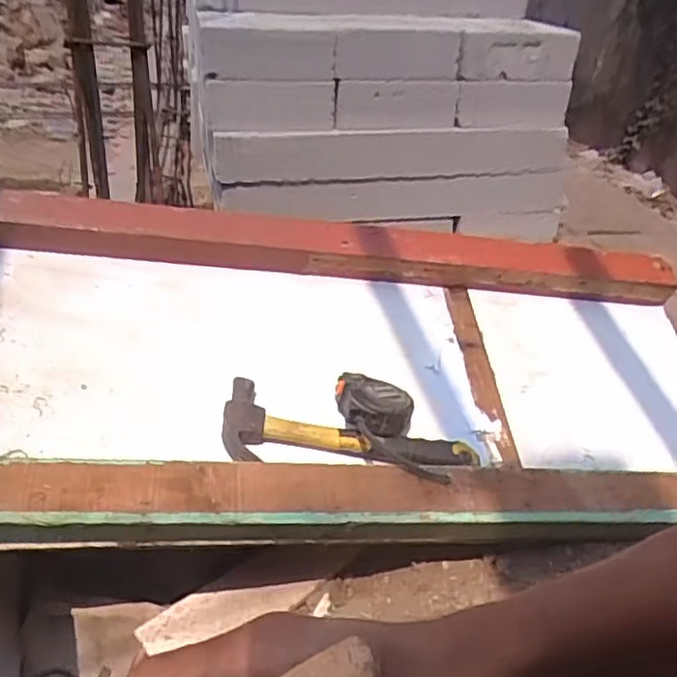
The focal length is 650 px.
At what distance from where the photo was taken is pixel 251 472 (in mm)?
569

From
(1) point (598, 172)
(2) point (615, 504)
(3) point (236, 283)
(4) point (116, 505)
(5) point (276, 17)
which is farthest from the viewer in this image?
(1) point (598, 172)

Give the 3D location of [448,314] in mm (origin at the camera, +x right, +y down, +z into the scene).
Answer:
(137, -30, 815)

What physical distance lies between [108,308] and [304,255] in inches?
9.04

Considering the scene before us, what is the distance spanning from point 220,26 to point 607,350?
2.366 feet

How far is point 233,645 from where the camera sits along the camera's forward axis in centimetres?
21.3

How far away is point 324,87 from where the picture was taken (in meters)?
1.004

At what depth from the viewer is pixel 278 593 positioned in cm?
66.9

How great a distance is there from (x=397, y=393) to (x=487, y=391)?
13.9cm

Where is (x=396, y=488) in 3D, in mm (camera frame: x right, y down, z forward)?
(52, 135, 585)

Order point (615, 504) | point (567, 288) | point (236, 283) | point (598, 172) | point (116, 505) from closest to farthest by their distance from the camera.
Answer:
1. point (116, 505)
2. point (615, 504)
3. point (236, 283)
4. point (567, 288)
5. point (598, 172)

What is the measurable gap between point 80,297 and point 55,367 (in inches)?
3.76

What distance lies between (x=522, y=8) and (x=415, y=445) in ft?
3.599

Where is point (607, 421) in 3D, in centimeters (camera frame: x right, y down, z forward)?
(31.1, 9.6, 75.5)

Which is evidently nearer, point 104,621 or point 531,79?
point 104,621

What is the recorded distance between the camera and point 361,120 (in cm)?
105.6

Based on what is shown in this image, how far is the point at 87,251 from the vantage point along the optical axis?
0.742m

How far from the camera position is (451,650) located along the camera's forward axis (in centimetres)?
22.2

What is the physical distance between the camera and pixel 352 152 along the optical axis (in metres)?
1.052

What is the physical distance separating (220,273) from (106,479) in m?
0.312

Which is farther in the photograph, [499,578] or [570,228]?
[570,228]

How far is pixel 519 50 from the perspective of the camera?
40.87 inches

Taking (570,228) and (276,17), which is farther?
(570,228)
